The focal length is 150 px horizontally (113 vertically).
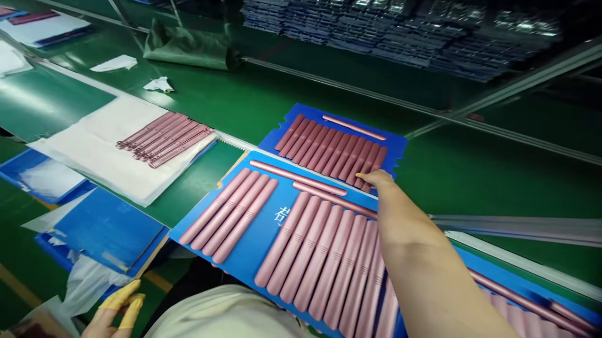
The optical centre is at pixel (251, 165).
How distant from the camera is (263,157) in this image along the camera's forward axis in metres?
0.45

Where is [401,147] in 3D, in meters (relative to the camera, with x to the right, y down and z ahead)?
(0.584, -0.095, 0.580)

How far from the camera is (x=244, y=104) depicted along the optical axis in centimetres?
66.5

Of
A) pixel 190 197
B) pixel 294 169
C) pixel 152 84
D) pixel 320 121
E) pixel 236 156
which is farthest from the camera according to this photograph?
pixel 152 84

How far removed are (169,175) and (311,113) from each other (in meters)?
0.64

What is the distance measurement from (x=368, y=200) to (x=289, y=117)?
0.48m

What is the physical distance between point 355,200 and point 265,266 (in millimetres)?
290

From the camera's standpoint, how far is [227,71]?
2.445ft

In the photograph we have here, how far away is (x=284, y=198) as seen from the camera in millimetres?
391

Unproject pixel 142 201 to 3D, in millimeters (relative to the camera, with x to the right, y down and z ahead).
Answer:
(-332, 143, 450)

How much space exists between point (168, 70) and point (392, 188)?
43.04 inches

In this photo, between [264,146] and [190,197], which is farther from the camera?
[264,146]

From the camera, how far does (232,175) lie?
0.42m

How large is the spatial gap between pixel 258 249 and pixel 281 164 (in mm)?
281

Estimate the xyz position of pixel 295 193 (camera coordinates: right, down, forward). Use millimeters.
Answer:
(117, 98, 396)

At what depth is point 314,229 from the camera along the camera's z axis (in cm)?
34.7

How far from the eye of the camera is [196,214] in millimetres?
354

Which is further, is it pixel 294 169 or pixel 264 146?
pixel 264 146

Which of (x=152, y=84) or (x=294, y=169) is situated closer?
(x=294, y=169)

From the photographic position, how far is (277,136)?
57.5 cm

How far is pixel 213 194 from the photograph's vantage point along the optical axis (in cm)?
39.3

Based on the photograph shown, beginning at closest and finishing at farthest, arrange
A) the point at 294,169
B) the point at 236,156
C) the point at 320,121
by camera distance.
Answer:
the point at 294,169, the point at 236,156, the point at 320,121

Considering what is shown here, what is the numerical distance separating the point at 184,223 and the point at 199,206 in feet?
0.19
